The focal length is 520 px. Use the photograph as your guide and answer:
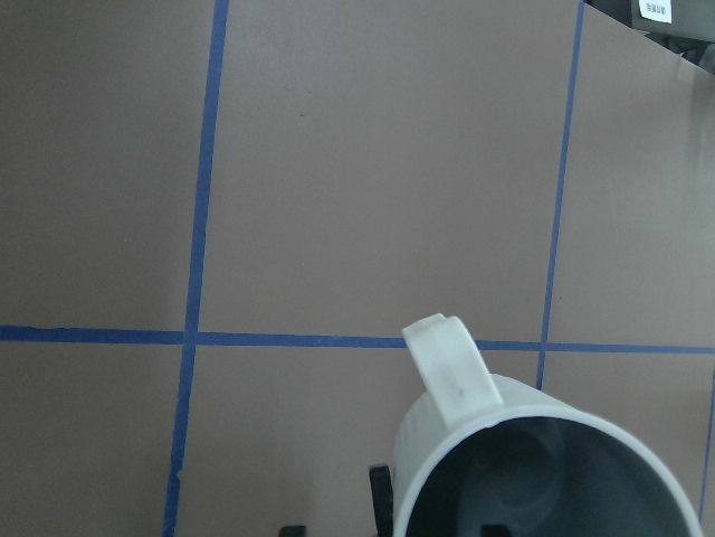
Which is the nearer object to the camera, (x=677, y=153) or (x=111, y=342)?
(x=111, y=342)

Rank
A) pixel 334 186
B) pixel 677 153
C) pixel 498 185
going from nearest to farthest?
pixel 334 186 < pixel 498 185 < pixel 677 153

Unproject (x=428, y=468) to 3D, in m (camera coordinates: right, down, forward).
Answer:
(0.021, 0.059, 0.157)

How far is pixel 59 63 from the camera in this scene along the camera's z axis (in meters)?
0.339

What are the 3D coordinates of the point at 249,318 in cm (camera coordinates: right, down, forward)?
(-8.6, 3.7, 41.3)

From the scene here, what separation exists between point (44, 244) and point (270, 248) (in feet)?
0.515

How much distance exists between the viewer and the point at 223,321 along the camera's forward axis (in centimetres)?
40.3

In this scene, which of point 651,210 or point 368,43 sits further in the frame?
point 651,210

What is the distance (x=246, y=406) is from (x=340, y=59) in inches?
11.76

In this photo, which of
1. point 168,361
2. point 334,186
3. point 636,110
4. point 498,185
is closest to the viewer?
point 168,361

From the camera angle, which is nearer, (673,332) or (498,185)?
(498,185)

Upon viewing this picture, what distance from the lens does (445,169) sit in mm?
506

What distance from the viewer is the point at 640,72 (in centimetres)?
65.9

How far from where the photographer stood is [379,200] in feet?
1.541

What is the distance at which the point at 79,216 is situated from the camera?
1.147 feet

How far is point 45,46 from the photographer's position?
0.335m

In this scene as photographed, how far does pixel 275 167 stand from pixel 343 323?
0.146m

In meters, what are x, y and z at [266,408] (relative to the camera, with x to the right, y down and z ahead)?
(-0.075, 0.112, 0.424)

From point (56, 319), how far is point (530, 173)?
467 millimetres

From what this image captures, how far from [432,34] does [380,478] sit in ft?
1.399

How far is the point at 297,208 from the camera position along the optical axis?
1.409 feet

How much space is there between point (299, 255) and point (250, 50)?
164 millimetres

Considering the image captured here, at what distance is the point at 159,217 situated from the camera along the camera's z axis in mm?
375
